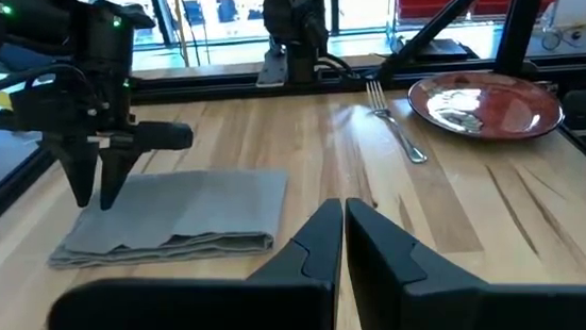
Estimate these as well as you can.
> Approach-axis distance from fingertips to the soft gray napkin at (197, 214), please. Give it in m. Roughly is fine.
0.25 metres
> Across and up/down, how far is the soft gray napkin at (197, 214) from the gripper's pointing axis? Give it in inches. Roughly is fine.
6 inches left, 6 inches down
